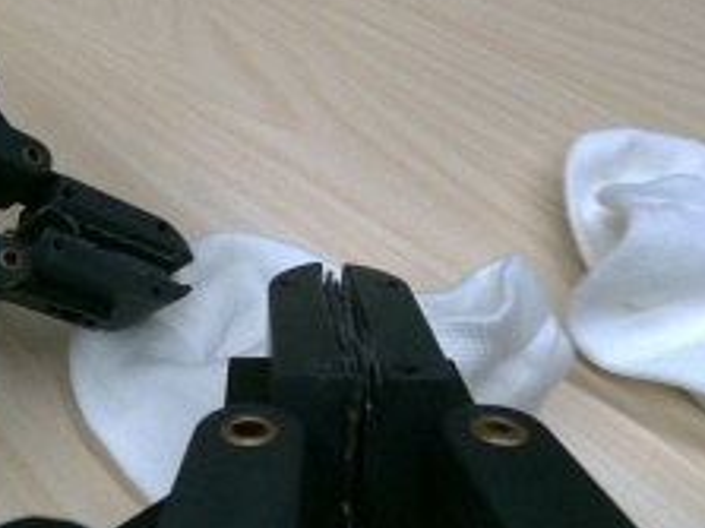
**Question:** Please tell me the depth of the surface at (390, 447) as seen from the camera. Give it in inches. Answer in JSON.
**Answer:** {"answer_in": 2.8}

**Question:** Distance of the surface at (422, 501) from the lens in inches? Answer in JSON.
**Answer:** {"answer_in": 2.9}

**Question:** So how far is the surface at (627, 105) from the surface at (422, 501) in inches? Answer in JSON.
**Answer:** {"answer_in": 8.6}

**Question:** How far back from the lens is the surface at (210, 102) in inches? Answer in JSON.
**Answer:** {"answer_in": 9.4}

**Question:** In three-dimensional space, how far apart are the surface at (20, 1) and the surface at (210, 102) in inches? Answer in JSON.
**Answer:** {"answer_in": 3.9}

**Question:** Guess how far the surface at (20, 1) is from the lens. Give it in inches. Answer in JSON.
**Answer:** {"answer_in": 10.4}

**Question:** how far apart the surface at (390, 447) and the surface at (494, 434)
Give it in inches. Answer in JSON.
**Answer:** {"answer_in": 0.4}

